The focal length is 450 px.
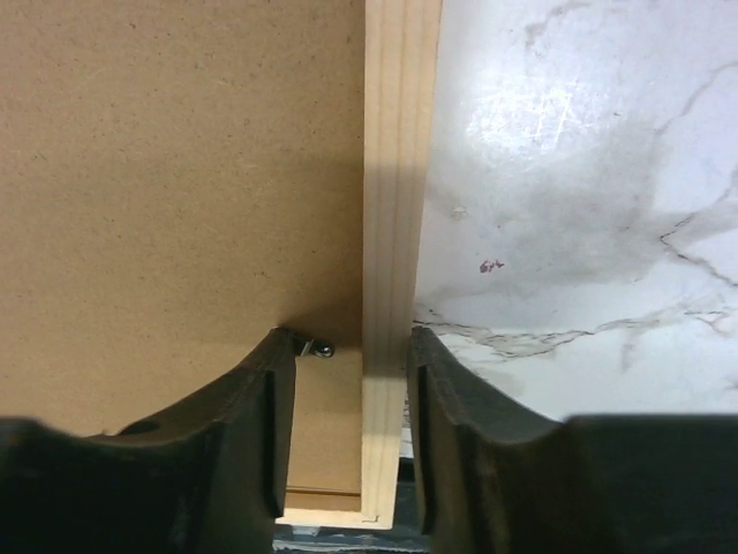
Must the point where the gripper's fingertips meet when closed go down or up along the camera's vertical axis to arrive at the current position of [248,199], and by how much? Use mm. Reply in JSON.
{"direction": "up", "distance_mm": 42}

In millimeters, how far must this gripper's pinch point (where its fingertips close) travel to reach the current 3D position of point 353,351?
9

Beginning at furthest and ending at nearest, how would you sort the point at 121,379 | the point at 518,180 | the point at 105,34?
1. the point at 121,379
2. the point at 518,180
3. the point at 105,34

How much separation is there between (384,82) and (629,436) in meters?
0.09

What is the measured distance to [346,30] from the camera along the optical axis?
102 mm

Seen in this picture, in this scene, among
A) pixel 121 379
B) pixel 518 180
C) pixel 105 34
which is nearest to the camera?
pixel 105 34

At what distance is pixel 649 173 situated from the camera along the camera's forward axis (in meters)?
0.12

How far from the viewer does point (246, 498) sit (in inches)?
3.08

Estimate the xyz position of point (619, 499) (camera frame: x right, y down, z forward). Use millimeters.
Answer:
(17, 15, 30)

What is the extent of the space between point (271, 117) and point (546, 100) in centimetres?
6.9

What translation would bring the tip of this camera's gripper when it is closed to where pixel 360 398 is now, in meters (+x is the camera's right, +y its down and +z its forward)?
(0.002, 0.025, 0.019)

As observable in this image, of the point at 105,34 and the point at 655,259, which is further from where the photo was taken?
the point at 655,259

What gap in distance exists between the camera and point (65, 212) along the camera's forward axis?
0.429 feet

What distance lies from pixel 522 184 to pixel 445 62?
3.9 centimetres

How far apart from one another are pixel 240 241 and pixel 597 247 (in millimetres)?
108

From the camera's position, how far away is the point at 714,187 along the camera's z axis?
124 millimetres

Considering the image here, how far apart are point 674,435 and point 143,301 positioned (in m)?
0.15

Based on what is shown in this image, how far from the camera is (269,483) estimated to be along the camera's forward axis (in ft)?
0.31

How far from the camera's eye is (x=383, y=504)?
7.46 inches

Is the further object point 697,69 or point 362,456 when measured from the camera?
point 362,456

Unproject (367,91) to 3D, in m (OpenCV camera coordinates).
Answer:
(-0.001, -0.041, 0.100)

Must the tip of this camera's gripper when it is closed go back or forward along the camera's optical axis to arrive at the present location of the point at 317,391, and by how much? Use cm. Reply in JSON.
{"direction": "forward", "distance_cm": 1.9}

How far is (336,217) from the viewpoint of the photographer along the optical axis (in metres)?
0.13

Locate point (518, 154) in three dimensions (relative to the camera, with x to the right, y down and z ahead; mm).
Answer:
(39, -34, 121)

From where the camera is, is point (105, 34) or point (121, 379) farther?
point (121, 379)

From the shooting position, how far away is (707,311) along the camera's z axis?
5.87 inches

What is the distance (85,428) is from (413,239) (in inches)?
6.39
